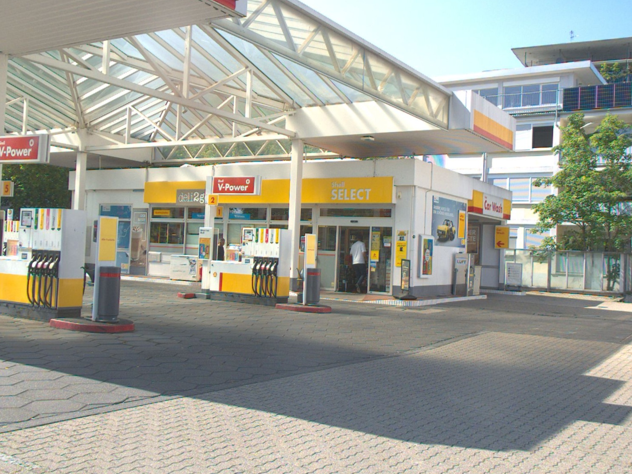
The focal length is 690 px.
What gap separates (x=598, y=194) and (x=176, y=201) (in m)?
18.7

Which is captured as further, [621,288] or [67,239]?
[621,288]

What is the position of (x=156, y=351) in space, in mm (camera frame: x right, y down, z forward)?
(-2232, 1523, 9619)

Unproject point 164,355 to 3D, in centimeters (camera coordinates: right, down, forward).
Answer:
(-204, 152, 927)

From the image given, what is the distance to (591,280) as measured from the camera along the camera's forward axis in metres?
33.4

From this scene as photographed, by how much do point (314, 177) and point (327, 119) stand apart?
84.6 inches

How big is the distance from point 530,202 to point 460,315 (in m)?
22.4

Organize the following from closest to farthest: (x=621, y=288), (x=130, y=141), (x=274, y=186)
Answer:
(x=274, y=186) → (x=130, y=141) → (x=621, y=288)

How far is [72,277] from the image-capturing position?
1238 centimetres

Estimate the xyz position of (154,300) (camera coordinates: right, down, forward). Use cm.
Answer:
(-416, 156, 1773)

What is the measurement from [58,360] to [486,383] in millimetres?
5218

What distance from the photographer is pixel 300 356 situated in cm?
992

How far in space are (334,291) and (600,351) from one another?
1201 cm

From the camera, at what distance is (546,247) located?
34.5 m

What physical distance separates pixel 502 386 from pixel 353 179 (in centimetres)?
1496

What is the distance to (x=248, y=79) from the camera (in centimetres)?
2089

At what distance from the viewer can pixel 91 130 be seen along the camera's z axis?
28.8 metres

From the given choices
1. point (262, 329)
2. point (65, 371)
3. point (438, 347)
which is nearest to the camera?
point (65, 371)

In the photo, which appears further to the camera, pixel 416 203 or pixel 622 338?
pixel 416 203

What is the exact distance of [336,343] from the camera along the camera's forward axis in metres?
11.8

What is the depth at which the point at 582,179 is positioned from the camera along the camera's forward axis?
3153 cm

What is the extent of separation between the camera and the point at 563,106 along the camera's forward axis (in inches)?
1443

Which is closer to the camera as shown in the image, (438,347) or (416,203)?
(438,347)
